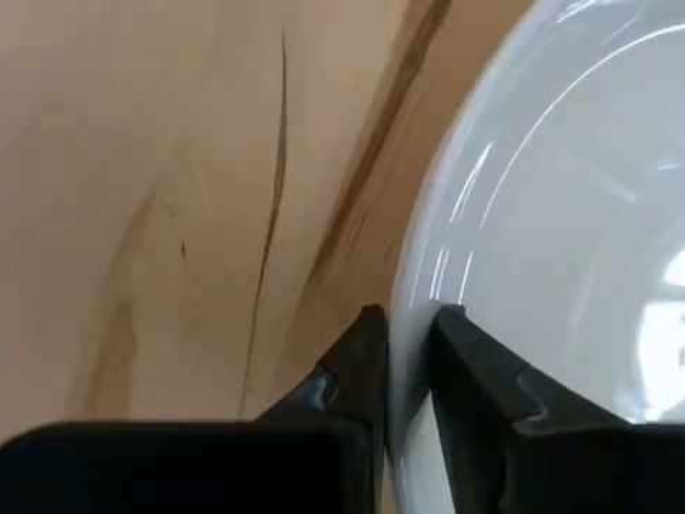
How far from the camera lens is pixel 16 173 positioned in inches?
4.14

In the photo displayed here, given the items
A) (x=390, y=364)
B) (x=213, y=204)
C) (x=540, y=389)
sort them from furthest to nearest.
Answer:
(x=213, y=204), (x=390, y=364), (x=540, y=389)

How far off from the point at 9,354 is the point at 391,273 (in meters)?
0.094

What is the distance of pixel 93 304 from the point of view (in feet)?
0.367

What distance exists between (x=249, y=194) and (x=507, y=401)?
3.15 inches

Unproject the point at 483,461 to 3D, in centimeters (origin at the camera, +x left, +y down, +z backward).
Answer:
(-2.2, 3.2, -7.1)

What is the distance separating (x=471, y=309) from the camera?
0.382 ft

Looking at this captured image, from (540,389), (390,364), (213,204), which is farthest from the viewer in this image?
(213,204)

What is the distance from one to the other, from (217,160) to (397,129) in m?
0.048

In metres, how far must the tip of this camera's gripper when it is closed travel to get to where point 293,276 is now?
0.034

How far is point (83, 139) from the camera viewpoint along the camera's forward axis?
0.353 ft

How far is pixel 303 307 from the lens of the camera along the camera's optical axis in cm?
12.4

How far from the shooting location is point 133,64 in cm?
10.8

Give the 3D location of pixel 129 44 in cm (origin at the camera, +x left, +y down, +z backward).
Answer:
(4.9, -4.9, -10.8)

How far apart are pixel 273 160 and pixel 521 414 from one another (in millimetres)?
84

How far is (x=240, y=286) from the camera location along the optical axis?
120 mm

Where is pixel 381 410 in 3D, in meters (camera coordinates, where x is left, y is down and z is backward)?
(-0.006, 0.025, -0.075)

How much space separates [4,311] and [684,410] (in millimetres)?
189

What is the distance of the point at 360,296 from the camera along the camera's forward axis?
127 millimetres

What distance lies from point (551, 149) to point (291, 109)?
6.8cm

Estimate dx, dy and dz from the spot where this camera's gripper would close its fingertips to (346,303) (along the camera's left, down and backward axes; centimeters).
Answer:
(1.3, -0.6, -1.8)

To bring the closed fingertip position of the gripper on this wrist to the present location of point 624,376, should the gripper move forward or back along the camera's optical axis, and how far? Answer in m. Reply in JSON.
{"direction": "forward", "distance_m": 0.024}

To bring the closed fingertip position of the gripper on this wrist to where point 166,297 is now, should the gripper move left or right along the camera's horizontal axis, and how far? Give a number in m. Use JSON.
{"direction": "left", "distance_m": 0.058}

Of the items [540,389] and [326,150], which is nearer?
[540,389]

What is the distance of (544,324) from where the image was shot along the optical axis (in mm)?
125

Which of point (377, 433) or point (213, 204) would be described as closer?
point (377, 433)

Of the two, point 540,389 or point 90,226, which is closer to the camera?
point 540,389
